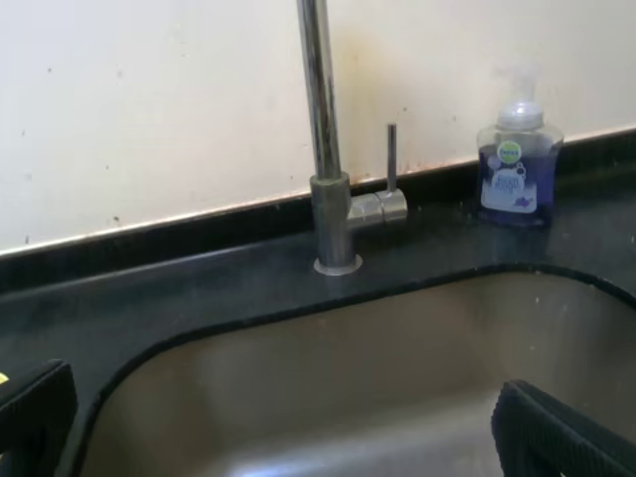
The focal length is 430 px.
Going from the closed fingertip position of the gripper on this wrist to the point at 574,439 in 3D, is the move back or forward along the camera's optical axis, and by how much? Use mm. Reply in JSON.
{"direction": "back", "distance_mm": 22}

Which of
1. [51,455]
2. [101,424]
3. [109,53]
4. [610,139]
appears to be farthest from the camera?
[610,139]

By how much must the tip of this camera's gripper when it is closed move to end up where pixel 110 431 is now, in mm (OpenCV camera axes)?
(-118, 86, 152)

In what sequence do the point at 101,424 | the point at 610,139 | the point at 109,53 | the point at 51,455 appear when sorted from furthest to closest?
the point at 610,139
the point at 109,53
the point at 101,424
the point at 51,455

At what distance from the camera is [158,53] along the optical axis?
0.316 m

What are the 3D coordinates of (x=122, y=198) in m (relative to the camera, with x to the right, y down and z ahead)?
(-0.165, -0.034, 0.352)

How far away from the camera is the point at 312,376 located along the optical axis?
1.002 ft

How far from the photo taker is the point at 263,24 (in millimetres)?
322

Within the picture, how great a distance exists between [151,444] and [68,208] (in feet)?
0.670

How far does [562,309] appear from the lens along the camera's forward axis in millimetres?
313

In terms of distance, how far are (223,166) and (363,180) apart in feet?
0.394

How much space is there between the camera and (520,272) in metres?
0.317

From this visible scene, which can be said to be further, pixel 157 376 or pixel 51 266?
pixel 51 266

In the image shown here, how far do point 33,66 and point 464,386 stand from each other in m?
0.387

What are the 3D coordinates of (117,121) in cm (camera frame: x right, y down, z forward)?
(-15.8, -9.2, 32.9)

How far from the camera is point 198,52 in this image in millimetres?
321

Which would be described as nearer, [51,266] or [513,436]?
[513,436]

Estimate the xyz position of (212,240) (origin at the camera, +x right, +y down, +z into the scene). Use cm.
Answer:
(-9.1, 0.2, 36.6)

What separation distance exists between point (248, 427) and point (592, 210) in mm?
318

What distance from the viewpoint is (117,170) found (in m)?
0.343

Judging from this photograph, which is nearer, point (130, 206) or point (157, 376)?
point (157, 376)

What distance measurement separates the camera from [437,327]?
12.48 inches

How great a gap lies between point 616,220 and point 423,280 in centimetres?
16.6

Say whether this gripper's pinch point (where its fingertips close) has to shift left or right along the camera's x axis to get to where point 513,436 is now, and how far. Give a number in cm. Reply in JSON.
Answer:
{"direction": "right", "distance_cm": 4.8}

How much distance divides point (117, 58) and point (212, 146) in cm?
9.4

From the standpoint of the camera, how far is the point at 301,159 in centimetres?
36.7

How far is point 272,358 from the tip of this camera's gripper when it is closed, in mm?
211
